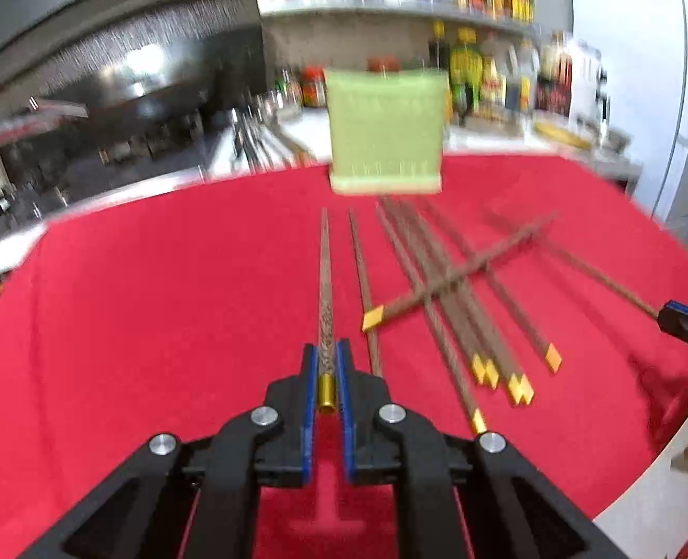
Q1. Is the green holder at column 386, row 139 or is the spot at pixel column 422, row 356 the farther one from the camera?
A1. The green holder at column 386, row 139.

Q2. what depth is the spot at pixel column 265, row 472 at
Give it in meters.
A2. About 0.064 m.

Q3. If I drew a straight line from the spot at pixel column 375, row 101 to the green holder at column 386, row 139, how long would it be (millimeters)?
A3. About 47 mm.

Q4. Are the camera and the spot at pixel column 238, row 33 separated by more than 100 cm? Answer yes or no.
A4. No.

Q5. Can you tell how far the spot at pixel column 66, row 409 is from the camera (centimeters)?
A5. About 15.4 cm.

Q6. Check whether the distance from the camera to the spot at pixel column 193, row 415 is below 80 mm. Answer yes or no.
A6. No.

